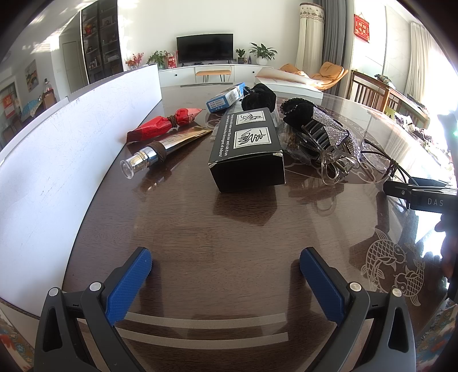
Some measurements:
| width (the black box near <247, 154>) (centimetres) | 6 |
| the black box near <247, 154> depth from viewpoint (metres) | 0.13 |
